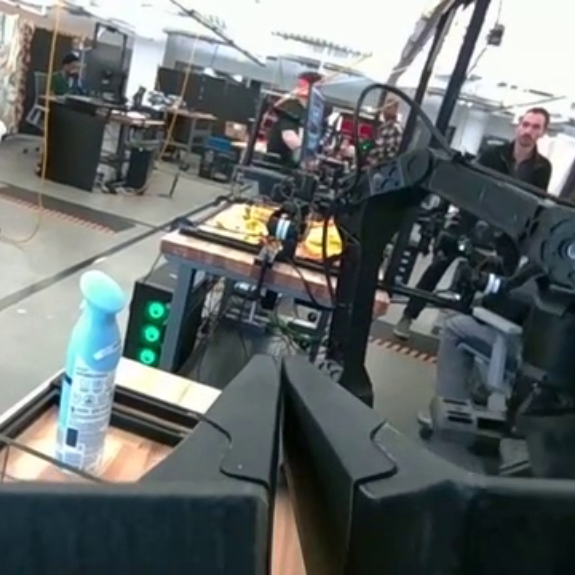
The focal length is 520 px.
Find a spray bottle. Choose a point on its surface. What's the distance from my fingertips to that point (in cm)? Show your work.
Where the fingertips would meet: pixel (282, 382), depth ≈ 11.0 cm
Spray bottle: pixel (95, 344), depth ≈ 56.7 cm
Ahead = object depth - fingertip depth = 56.7 - 11.0 = 45.7 cm
Right of the fingertips ≈ -16.3 cm
Down from the fingertips ≈ 3.8 cm
Distance = √(ahead² + right² + down²) = √(45.7² + (-16.3)² + 3.8²) = 48.7 cm
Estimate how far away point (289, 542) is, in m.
0.60
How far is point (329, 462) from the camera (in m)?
0.07
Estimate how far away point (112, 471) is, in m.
0.65
